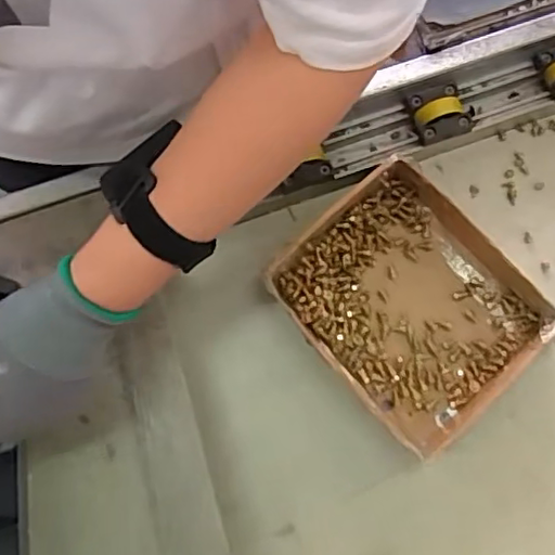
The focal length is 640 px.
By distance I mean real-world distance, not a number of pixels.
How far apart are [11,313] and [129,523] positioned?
0.222 metres

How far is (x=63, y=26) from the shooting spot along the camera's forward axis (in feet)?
1.049

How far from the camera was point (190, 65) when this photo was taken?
403 millimetres

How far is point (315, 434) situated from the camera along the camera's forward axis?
0.629 m

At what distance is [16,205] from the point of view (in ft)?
1.983

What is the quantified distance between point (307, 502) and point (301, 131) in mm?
378

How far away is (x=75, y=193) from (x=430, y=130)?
34.0 cm

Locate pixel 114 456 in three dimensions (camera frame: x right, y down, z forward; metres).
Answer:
(-0.128, 0.134, 0.564)

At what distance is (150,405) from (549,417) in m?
0.352

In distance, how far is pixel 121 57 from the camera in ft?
1.147

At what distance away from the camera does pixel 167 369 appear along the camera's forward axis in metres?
0.569

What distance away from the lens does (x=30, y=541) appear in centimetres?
55.7

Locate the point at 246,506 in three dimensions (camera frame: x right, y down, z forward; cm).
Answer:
(-2.5, 19.2, 62.5)

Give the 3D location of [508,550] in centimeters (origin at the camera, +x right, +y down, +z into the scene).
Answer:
(19.9, 22.4, 59.7)

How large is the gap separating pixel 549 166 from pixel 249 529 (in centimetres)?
44.5

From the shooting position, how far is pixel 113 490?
1.844 ft

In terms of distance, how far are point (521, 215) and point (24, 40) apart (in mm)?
495

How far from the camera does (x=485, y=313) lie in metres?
0.623
